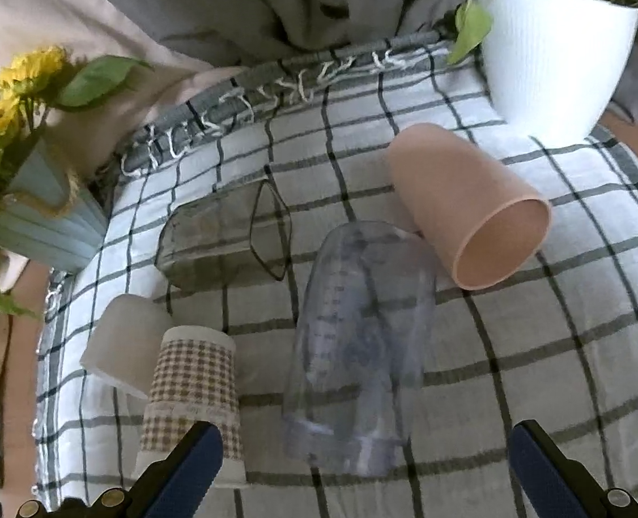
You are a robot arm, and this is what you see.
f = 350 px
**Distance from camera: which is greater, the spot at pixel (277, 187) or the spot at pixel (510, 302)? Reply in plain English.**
The spot at pixel (277, 187) lies farther out.

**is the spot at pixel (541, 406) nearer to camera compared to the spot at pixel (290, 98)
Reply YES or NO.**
YES

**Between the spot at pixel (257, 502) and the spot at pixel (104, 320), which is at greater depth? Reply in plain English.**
The farther one is the spot at pixel (104, 320).

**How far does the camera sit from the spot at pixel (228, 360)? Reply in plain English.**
Estimated at 8.0 in.

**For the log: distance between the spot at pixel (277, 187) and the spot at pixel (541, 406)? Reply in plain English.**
Roughly 10.8 in.

